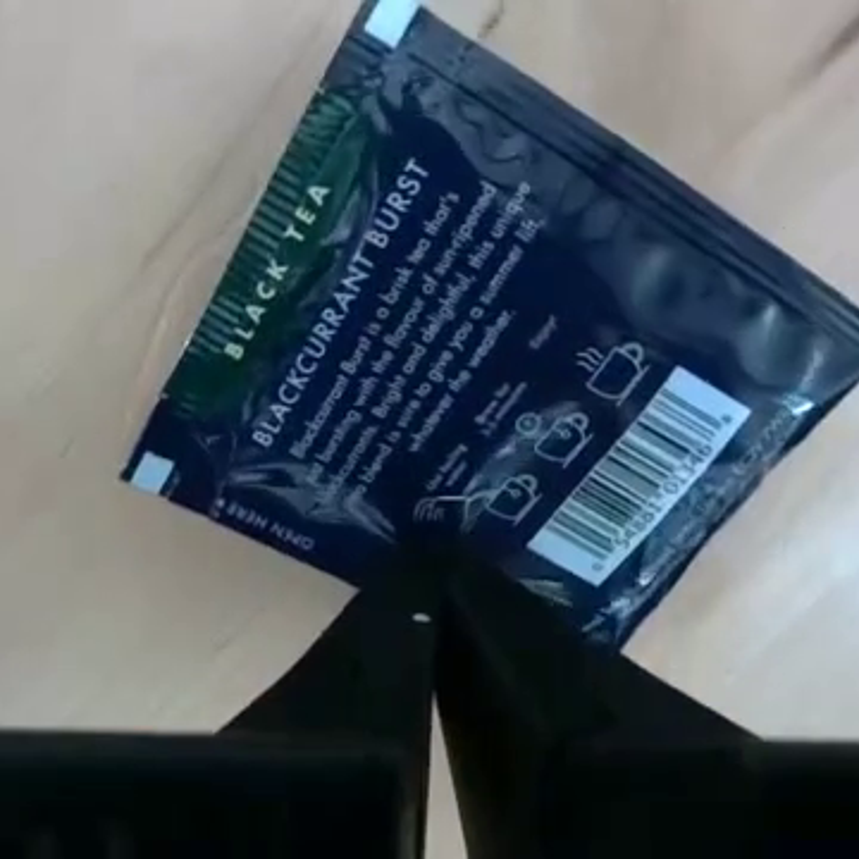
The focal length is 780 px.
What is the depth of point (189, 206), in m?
0.084
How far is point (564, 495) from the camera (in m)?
0.091
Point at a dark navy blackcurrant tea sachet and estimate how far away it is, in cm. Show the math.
Pixel: (490, 359)
Endpoints: (245, 228), (744, 494)
Size in the image = √((744 - 245)² + (494 - 228)²) = 565 px
Physical size ≈ 6.6 cm
Depth = focal length × physical size / size in the image = 780 × 6.6 / 565 = 9.1 cm
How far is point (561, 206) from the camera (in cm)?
8.2
